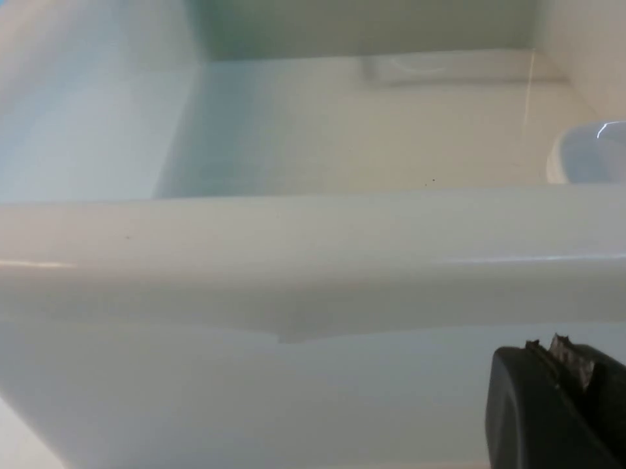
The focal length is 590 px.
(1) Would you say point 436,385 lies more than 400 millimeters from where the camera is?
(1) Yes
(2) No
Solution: 2
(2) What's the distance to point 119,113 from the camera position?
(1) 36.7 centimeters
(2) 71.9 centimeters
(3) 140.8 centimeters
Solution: 1
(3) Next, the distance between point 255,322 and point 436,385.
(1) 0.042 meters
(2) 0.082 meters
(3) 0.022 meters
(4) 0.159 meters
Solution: 2
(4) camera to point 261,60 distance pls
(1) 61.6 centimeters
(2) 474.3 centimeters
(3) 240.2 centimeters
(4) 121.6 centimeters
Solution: 1
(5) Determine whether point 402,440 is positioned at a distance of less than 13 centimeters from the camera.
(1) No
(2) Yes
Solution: 1
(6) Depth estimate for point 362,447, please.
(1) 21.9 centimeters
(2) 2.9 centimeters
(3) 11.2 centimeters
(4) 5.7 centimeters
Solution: 1
